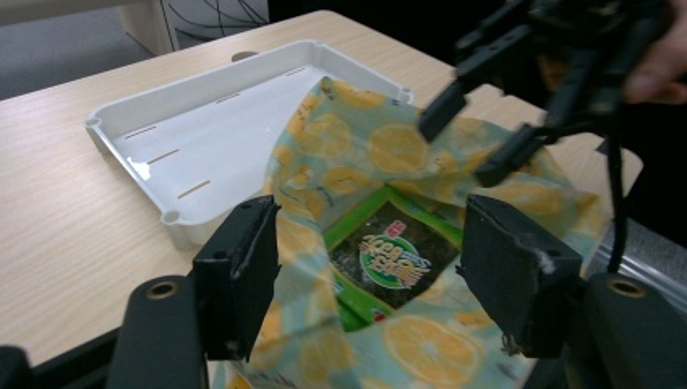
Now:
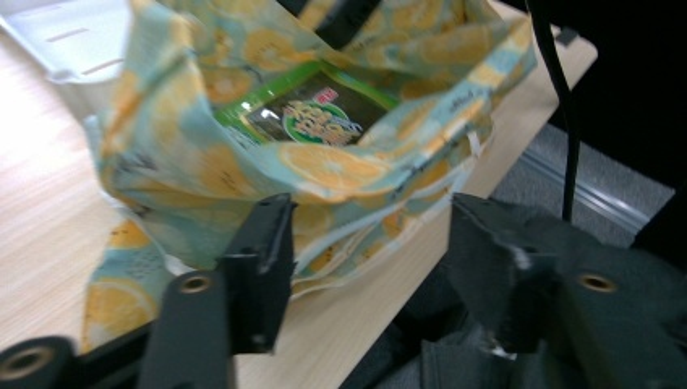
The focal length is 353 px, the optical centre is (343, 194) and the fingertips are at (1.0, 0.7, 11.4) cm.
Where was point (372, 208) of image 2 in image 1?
out of view
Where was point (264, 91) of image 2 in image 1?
[342, 226]
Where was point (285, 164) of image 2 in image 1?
[394, 358]
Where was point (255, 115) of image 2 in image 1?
[338, 258]
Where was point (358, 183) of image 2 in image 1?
[459, 376]
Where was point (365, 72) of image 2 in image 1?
[430, 202]
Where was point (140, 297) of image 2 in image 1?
out of view
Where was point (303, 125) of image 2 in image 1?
[378, 262]
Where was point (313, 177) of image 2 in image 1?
[419, 373]
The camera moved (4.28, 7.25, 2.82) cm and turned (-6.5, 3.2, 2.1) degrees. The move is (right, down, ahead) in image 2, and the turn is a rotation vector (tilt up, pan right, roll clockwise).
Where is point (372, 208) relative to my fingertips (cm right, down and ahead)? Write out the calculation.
Match in image 1: out of view, so can't triangulate
Depth by eye: about 15.6 cm
Right of the camera = (x - centre x) * depth / focal length = (372 - 343) * 15.6 / 353 = 1.3 cm
Down from the camera = (y - centre y) * depth / focal length = (208 - 194) * 15.6 / 353 = 0.6 cm
From the fingertips = (right, down, depth) - fingertips = (1.3, 0.6, 15.6) - (1.0, 0.7, 11.4) = (0.3, -0.1, 4.2) cm
Between the fingers? no
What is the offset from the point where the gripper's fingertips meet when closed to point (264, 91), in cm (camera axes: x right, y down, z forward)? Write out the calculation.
Match in image 1: (342, 226)
Lens distortion: small
Without the rotation = (342, 226) rotated by (6.5, -3.2, -2.1) degrees = (323, 186)
Parallax in y = 186 - 91 = 95 px
Pixels from centre = 186 - 194 = -8 px
Depth = (focal length * move down - pixels from centre * move ahead) / parallax = (353 * 7.25 - (-8) * 2.82) / 95 = (2559.25 - (-22.56)) / 95 = 2581.81 / 95 = 27.2 cm
Right of the camera = (x - centre x) * depth / focal length = (264 - 343) * 27.2 / 353 = -6.1 cm
Down from the camera = (y - centre y) * depth / focal length = (91 - 194) * 27.2 / 353 = -7.9 cm
From the fingertips = (right, down, depth) - fingertips = (-6.1, -7.9, 27.2) - (1.0, 0.7, 11.4) = (-7.1, -8.6, 15.8) cm
Between the fingers? no
